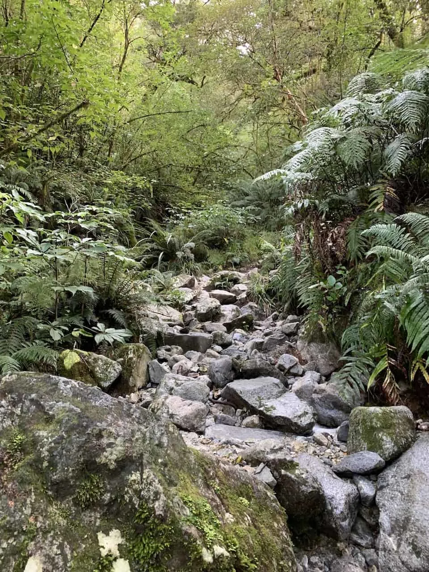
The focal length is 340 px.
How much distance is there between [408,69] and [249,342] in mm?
3266

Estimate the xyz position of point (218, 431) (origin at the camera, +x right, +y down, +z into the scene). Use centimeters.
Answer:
(3, 99, 235)

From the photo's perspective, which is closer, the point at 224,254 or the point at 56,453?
the point at 56,453

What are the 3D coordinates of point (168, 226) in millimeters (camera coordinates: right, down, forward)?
(-1042, -1344, 7762)

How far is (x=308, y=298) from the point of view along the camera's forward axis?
3.37 metres

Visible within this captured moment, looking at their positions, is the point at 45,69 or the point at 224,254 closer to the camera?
the point at 45,69

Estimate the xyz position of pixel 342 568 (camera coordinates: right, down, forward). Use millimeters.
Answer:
(559, 1236, 1509)

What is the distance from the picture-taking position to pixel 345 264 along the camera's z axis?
3.35 m

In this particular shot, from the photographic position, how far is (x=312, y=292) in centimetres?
331

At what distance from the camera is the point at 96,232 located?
236 inches

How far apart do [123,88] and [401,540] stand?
5.36 m

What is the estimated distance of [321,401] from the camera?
2484 mm

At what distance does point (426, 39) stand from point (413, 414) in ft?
11.1

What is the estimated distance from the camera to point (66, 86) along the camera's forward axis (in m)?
3.40

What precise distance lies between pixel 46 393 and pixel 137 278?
2766 mm

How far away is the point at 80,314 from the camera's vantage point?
130 inches

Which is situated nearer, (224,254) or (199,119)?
(224,254)

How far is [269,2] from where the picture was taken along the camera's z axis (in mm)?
7375

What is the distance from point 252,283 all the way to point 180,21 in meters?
9.92

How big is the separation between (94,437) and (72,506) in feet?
0.63

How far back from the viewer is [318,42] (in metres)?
7.45

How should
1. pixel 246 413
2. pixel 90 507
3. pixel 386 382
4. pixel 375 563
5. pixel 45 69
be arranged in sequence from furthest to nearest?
pixel 45 69
pixel 246 413
pixel 386 382
pixel 375 563
pixel 90 507

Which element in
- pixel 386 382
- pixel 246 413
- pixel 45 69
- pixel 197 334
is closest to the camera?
pixel 386 382
